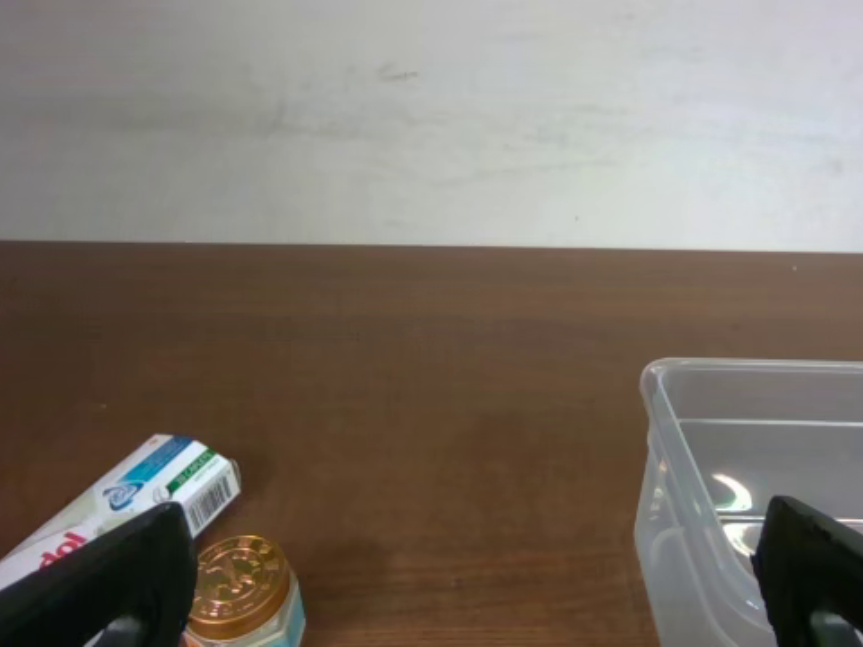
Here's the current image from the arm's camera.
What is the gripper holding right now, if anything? Nothing that can be seen.
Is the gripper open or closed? The gripper is open, with its fingers wide apart.
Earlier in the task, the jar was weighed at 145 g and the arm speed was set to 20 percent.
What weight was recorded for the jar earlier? 145 g
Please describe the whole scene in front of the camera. A brown wooden surface stretches across the view, with a pale whitish area behind it. At the lower left are a white carton with red, blue and green printing and a small jar with a gold-coloured lid, and at the right is a clear plastic container. Two black gripper fingers reach in from the bottom corners.
How far must the end effector move forward until its tips are level with the box seen at (x=119, y=504)? 134 millimeters ahead.
